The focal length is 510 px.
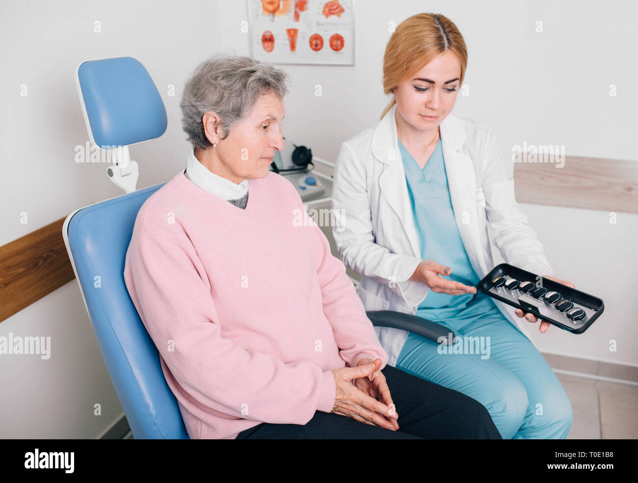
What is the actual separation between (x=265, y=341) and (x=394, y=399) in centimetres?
36

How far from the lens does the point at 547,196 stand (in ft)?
6.98

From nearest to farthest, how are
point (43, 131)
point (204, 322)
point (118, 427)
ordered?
point (204, 322) → point (43, 131) → point (118, 427)

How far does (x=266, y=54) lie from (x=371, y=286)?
1.32 meters

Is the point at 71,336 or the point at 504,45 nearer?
the point at 71,336

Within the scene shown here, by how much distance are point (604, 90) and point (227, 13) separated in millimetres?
1649

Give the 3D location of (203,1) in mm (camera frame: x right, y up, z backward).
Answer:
(-511, 1067, -2268)

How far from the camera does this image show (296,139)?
8.18ft

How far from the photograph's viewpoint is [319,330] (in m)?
1.27

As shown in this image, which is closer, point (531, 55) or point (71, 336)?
point (71, 336)

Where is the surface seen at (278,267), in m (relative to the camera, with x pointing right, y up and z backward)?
(-0.09, -0.06, -1.19)

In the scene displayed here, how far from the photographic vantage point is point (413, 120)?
1504 millimetres

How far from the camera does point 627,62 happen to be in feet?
6.17

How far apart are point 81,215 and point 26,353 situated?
0.65 m

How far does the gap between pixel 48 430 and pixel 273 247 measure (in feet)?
3.28

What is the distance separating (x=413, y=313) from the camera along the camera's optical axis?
5.04ft

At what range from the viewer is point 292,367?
1.12 metres

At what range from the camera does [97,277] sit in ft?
3.43

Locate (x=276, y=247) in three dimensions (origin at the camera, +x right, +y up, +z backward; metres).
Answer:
(-0.10, -0.01, -1.21)

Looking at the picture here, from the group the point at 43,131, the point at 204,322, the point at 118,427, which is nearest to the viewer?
the point at 204,322

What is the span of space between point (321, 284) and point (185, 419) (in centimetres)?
48

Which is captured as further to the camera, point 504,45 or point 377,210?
point 504,45

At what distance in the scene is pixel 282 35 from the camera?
232 centimetres
